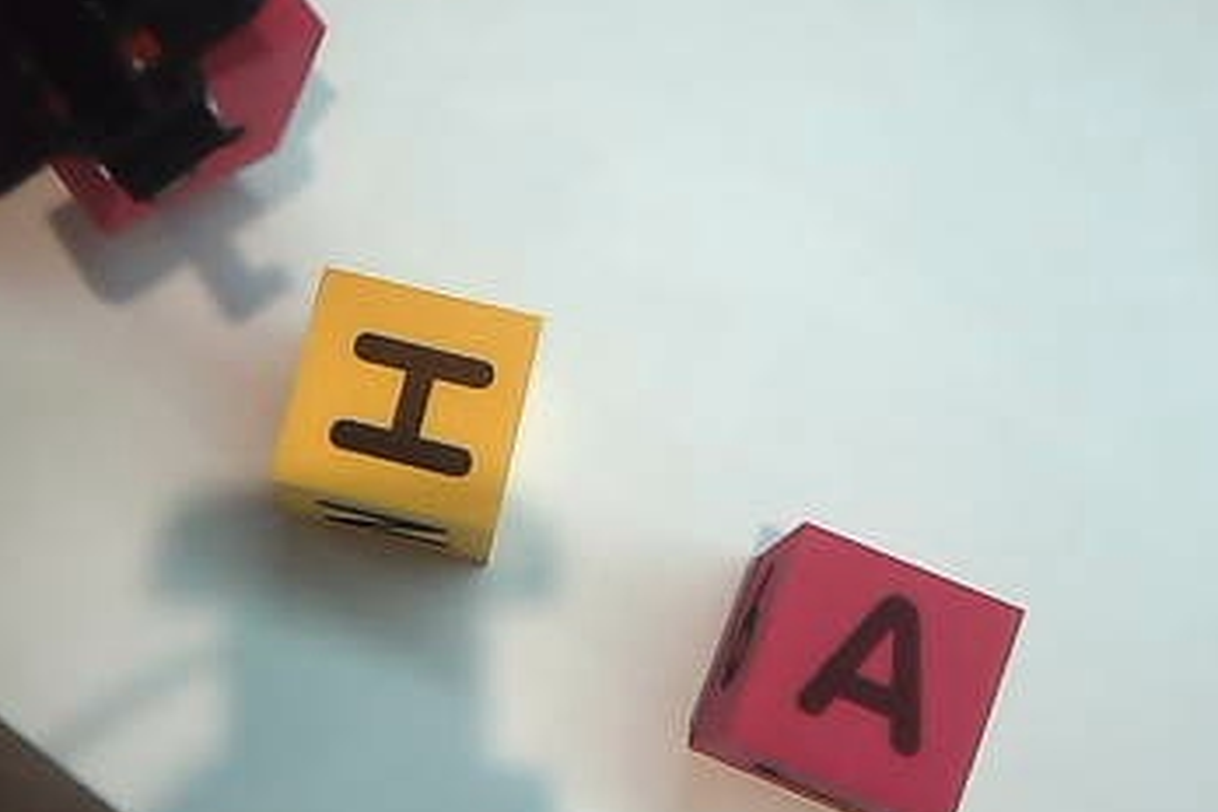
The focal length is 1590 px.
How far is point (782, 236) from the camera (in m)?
0.41
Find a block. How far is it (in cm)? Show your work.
Position in the image: (411, 386)
Edge pixels: (294, 388), (512, 440)
Size in pixels = √((512 - 294)² + (440 - 388)²) = 224 px
True size ≈ 4.9 cm
Depth = focal length · true size / size in pixels = 1590 · 4.9 / 224 = 34.8 cm
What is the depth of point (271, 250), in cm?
40.2
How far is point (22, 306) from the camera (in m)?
0.40
